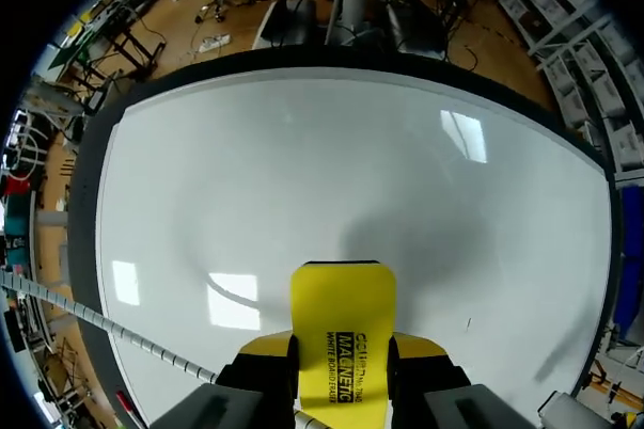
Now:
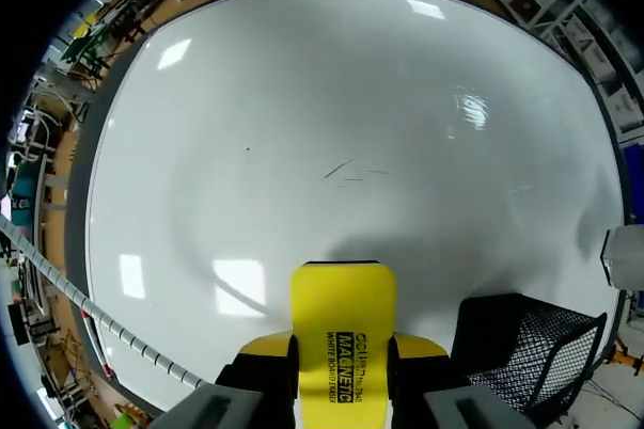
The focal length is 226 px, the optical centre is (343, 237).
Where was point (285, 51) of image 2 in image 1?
hidden
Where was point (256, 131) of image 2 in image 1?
hidden
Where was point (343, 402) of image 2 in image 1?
moved
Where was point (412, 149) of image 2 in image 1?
hidden
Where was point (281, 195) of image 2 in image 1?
hidden
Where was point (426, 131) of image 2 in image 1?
hidden
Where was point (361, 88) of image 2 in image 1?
hidden
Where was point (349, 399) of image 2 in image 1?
moved
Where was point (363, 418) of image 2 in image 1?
moved
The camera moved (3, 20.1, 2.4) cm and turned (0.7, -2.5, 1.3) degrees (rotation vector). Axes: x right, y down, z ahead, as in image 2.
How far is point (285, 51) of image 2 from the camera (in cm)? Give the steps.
In image 1: hidden, so can't triangulate
Depth by eye ≈ 15.3 cm
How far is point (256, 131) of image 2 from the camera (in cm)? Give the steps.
In image 1: hidden, so can't triangulate
Depth by eye ≈ 15.3 cm
